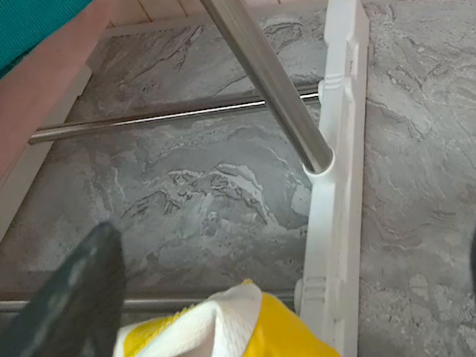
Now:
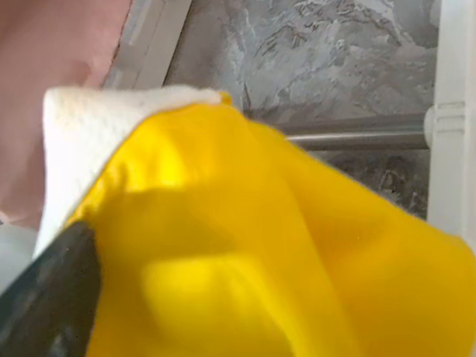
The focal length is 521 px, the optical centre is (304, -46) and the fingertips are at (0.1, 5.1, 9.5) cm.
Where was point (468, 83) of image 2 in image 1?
[328, 263]
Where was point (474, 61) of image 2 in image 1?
[332, 246]
